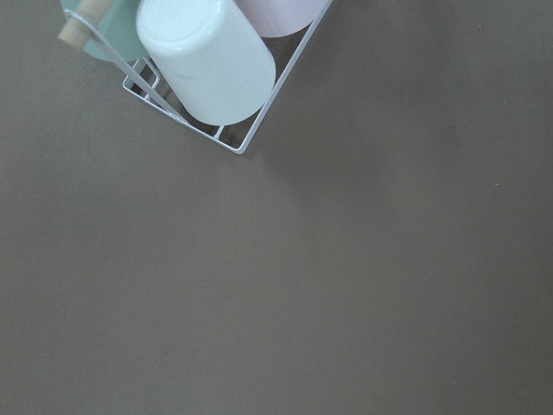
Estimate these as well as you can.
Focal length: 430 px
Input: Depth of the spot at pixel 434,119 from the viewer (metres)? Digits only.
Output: 0.385
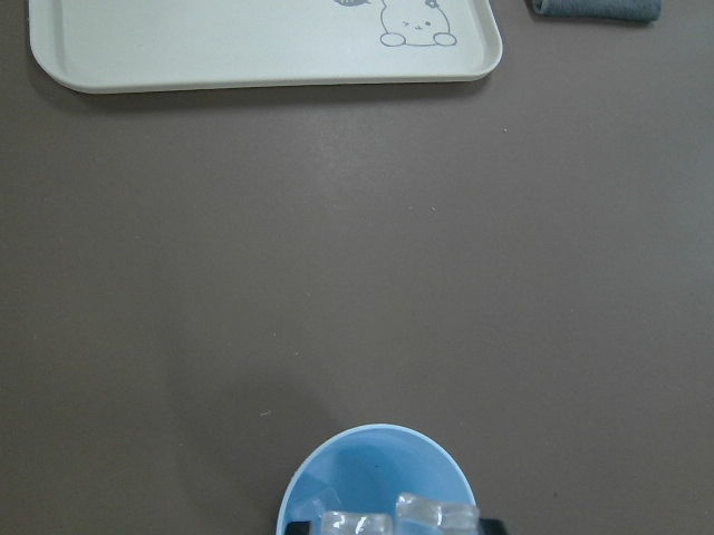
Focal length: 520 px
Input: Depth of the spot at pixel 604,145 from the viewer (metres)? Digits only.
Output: 0.387
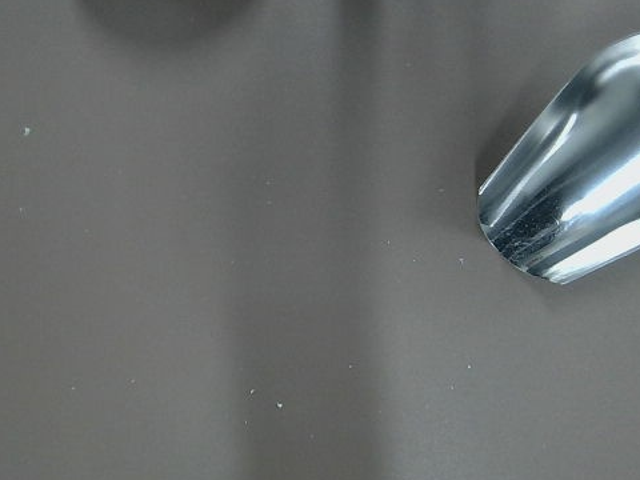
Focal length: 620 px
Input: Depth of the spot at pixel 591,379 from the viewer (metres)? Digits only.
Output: 0.358
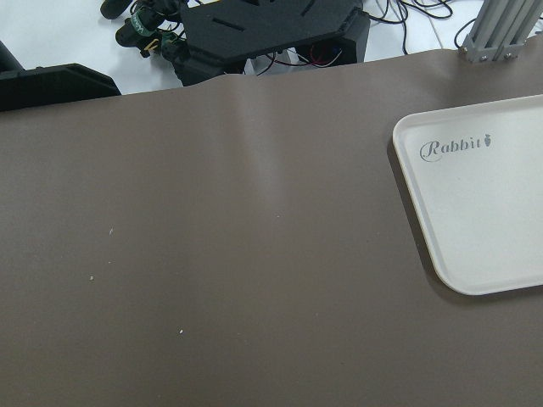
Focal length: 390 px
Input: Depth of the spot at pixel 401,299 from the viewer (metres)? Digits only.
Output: 0.394
